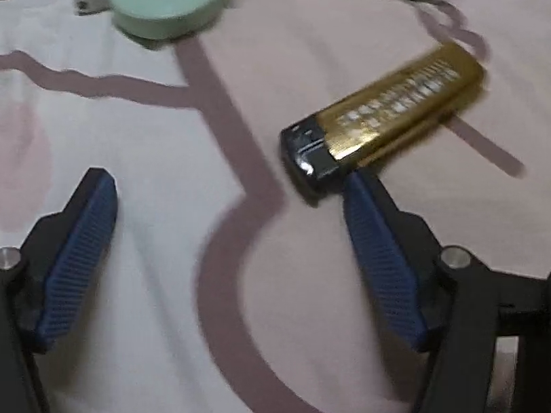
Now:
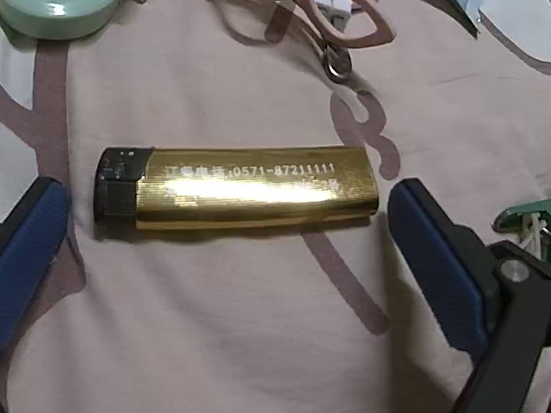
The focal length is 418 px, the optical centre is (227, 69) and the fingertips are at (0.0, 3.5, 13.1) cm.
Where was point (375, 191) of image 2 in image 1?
[478, 68]
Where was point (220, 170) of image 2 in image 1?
[375, 101]
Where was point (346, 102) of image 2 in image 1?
[429, 13]
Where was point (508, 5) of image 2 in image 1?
out of view
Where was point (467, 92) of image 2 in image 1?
out of view
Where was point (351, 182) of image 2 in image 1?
[457, 66]
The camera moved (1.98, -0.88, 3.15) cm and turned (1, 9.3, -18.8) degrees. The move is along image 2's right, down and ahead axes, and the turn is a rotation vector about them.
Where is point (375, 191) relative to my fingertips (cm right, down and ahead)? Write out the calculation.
Same point in image 1: (478, 68)
Lens distortion: large, but it has little effect on this depth
Corrected for the turn = (478, 68) rotated by (-1, -9.3, 18.8) degrees = (382, 139)
Disparity in y = 139 − 191 = -52 px
Pixels from centre = 139 − 69 = 70 px
Depth = (focal length × move down − pixels from centre × move ahead) ÷ disparity = (418 × (-0.88) − 70 × 3.15) ÷ (-52) = (-367.84 − 220.5) ÷ (-52) = -588.34 ÷ (-52) = 11.3 cm
Right of the camera ≈ 4.3 cm
Down from the camera ≈ 3.6 cm
Offset = (right, down, depth) − fingertips = (4.3, 3.6, 11.3) − (0.0, 3.5, 13.1) = (4.3, 0.1, -1.8) cm
Between the fingers? maybe
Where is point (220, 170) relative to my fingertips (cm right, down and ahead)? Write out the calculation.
Same point in image 1: (375, 101)
Lens distortion: too large to triangulate
Depth ≈ 10.8 cm
Right of the camera = (x − centre x) × depth ÷ focal length = (220 − 227) × 10.8 ÷ 418 = -0.2 cm
Down from the camera = (y − centre y) × depth ÷ focal length = (170 − 69) × 10.8 ÷ 418 = 2.6 cm
Offset = (right, down, depth) − fingertips = (-0.2, 2.6, 10.8) − (0.0, 3.5, 13.1) = (-0.2, -0.9, -2.3) cm
Between the fingers? maybe
